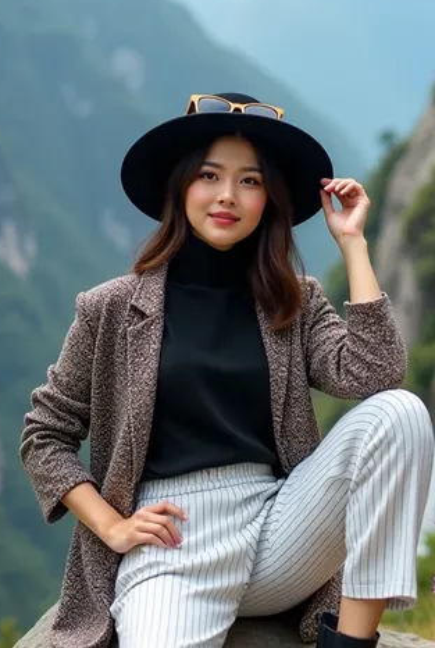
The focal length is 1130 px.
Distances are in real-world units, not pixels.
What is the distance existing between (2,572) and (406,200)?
30.3 meters

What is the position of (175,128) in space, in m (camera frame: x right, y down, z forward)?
(-0.11, -0.51, 2.94)

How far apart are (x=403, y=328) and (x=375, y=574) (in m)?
27.9

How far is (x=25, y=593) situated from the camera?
5489 centimetres

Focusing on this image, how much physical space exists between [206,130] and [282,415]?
0.77 m

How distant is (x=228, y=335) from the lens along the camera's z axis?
9.64 feet

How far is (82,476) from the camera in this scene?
9.57 feet

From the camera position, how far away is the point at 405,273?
3136cm

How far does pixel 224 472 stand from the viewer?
287 cm

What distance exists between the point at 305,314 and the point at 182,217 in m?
0.42

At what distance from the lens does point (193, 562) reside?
2.70m

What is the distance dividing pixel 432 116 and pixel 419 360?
13.3 m

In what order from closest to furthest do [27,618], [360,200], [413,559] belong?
1. [413,559]
2. [360,200]
3. [27,618]

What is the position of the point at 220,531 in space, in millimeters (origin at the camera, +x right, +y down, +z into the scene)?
(7, 506, 2769)

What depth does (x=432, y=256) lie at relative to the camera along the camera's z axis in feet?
93.2

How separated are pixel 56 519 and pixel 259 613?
0.60 metres

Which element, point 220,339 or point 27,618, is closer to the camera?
point 220,339

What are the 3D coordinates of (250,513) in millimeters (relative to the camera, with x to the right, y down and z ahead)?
(84, 474, 2837)

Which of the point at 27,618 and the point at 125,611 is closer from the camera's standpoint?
the point at 125,611

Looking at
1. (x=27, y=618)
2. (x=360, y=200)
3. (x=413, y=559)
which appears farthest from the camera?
(x=27, y=618)

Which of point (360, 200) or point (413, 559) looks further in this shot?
point (360, 200)

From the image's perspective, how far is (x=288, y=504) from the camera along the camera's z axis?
2826 mm

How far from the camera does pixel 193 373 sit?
2.84 meters
